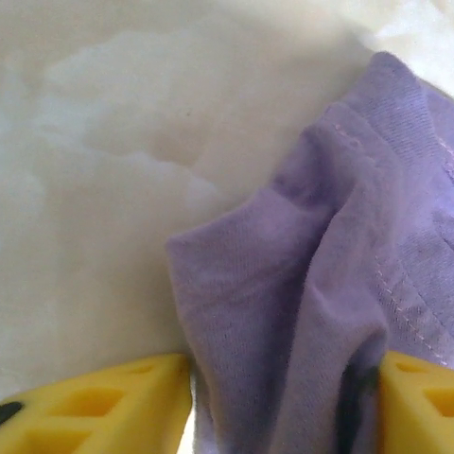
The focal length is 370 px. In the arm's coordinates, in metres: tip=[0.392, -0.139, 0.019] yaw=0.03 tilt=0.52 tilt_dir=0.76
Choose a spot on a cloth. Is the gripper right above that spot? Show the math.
Cloth: pixel (400, 235)
Going straight down, the gripper lands at: (274, 365)
Error right in the image ≈ 0.034 m
Error up in the image ≈ 0.032 m
Image right, in the arm's axes = (cos(yaw), sin(yaw)) = (cos(0.03), sin(0.03)) = (1.000, 0.030)
Image up, in the arm's axes = (-sin(yaw), cos(yaw)) = (-0.030, 1.000)
Move = error right × image right + error up × image up = 0.034 × (1.000, 0.030) + 0.032 × (-0.030, 1.000) = (0.033, 0.033) m
New position = tip + move = (0.392, -0.139) + (0.033, 0.033) = (0.425, -0.106) m
Distance to move = √(0.033² + 0.033²) = 0.047 m
Lined up (within 0.02 m)? 0.047 ≥ 0.02, so no
